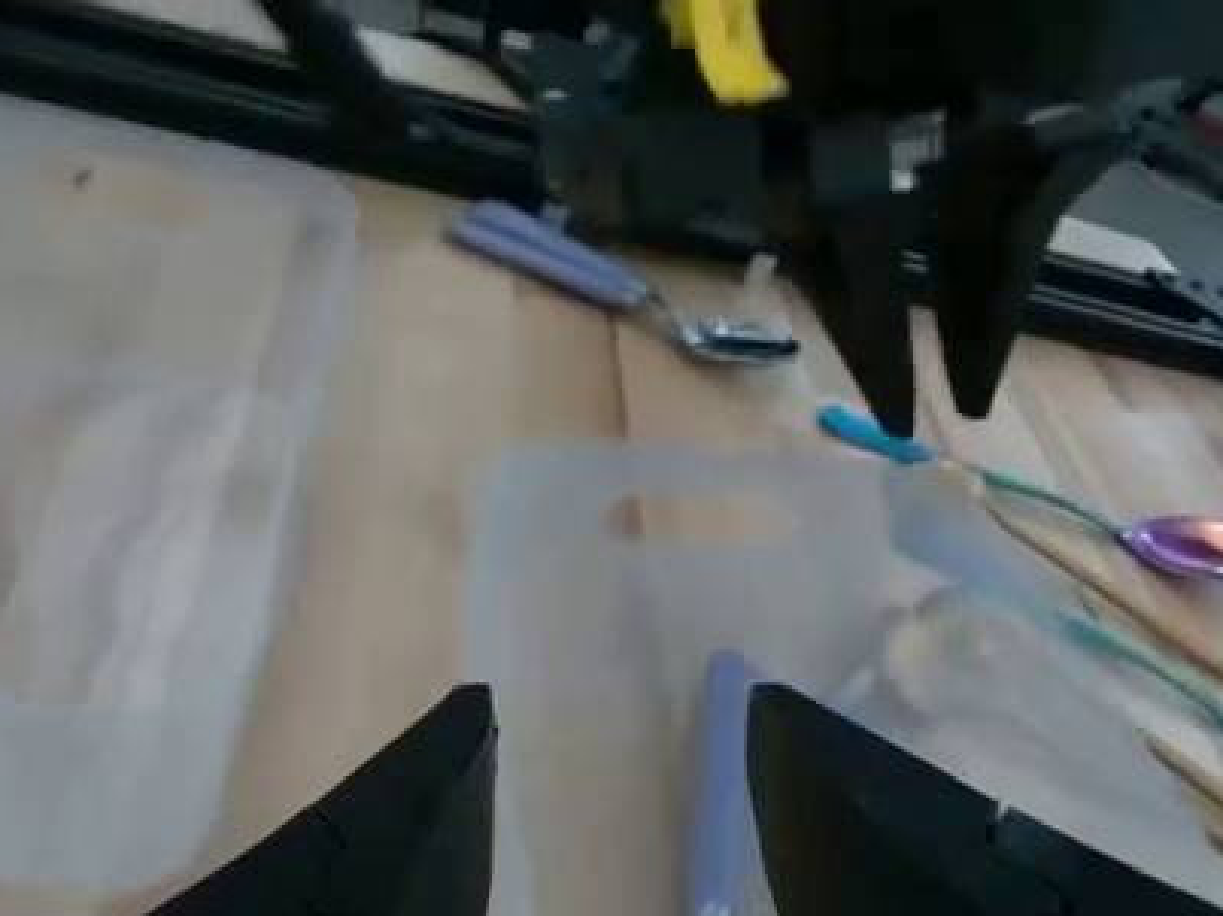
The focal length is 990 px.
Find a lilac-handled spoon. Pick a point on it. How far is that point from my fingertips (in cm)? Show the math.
Where the fingertips would meet: at (640, 720), depth ≈ 10.9 cm
Lilac-handled spoon: at (735, 344), depth ≈ 44.3 cm
Ahead = object depth − fingertip depth = 44.3 − 10.9 = 33.4 cm
Right of the fingertips ≈ 7.5 cm
Down from the fingertips ≈ -11.3 cm
Distance = √(ahead² + right² + down²) = √(33.4² + 7.5² + (-11.3)²) = 36.0 cm
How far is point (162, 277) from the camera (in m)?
0.383
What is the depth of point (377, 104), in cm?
46.3
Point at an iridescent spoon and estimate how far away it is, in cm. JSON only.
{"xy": [1206, 547], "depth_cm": 41.4}
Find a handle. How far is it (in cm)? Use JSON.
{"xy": [720, 814], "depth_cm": 27.1}
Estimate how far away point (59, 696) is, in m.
0.249
